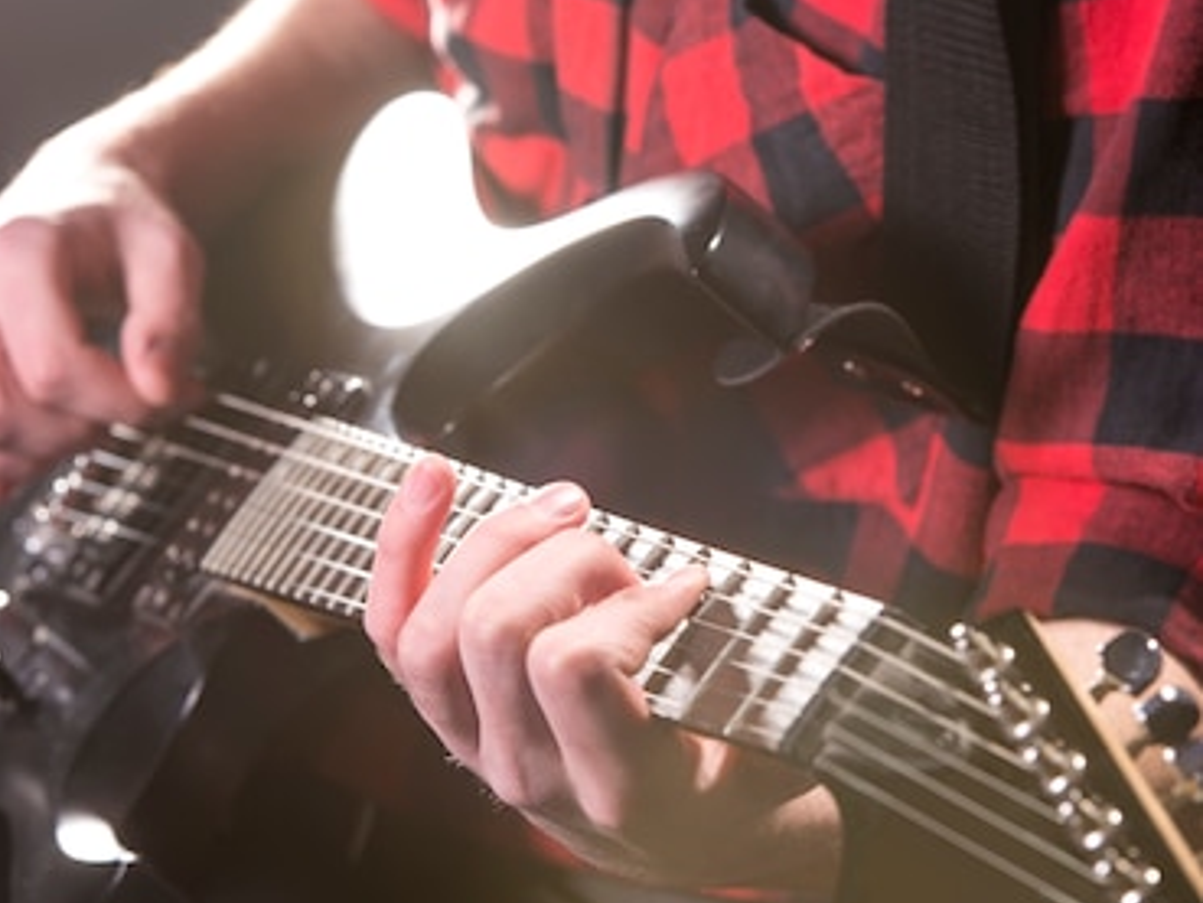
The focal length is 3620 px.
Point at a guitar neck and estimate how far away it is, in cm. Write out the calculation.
Location: (683, 679)
Edges: (246, 497), (839, 666)
Size in the image = sqrt((839 - 246)^2 + (666 - 497)^2) = 617 px
True size ≈ 27.0 cm
Distance = focal length * true size / size in the image = 3620 * 27.0 / 617 = 158.4 cm
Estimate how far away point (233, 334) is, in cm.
203.1
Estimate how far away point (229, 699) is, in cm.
185.8
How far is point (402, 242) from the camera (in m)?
1.98
